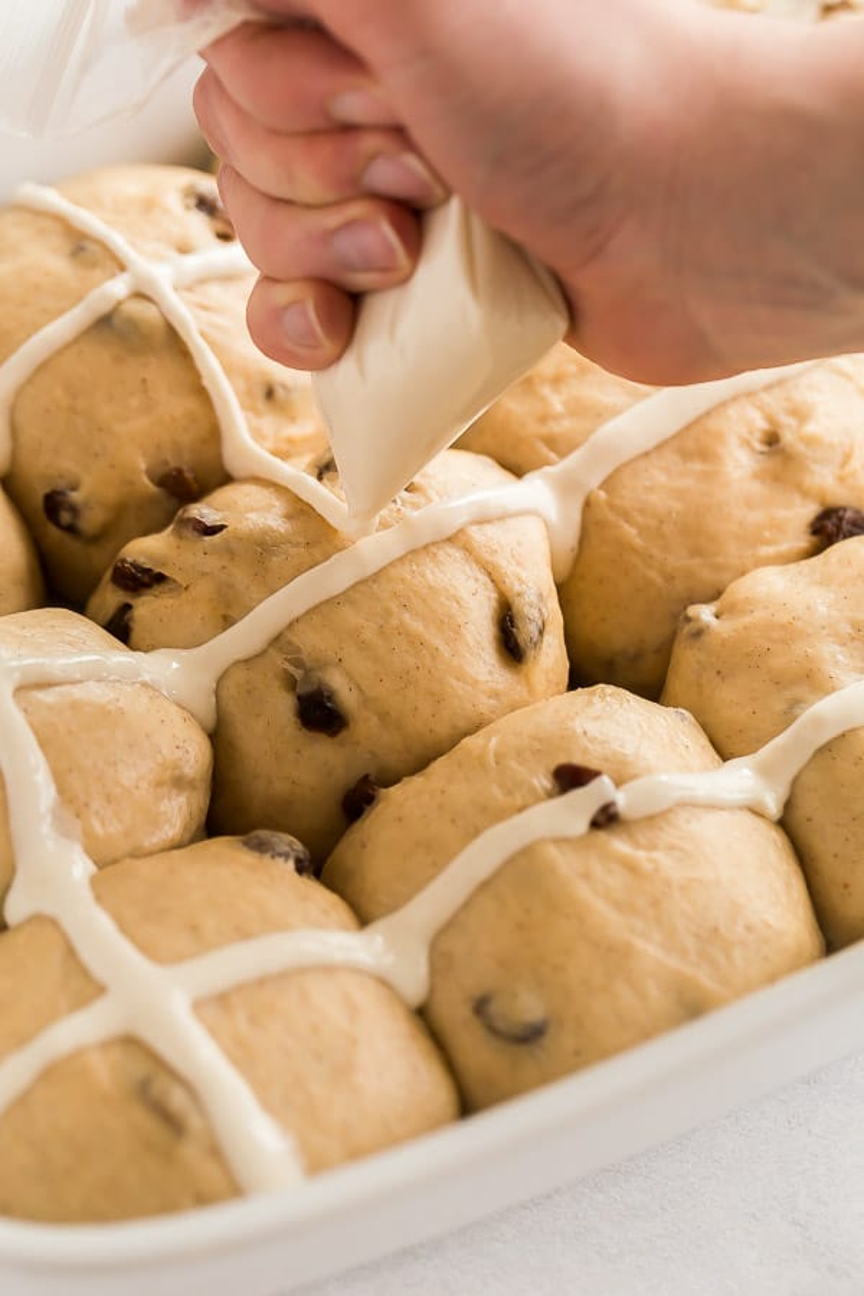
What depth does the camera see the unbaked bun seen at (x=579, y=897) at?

It's roughly 31.7 cm from the lens.

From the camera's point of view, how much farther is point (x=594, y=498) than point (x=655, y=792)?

Close to 5.9 cm.

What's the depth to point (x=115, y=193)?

It's roughly 42.6 cm from the lens.

